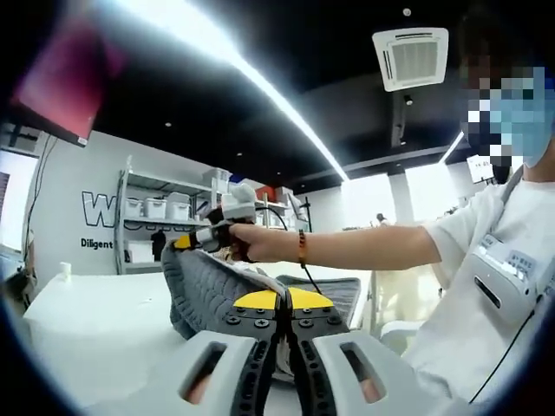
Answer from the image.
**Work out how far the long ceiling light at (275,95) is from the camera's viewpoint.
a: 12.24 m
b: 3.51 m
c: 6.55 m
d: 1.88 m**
d

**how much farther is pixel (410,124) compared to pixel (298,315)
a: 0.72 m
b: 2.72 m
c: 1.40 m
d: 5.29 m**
b

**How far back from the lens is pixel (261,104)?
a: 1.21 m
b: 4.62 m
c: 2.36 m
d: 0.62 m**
c

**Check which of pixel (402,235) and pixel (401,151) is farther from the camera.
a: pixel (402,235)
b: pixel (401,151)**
b

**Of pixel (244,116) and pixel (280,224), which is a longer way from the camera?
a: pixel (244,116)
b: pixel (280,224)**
b

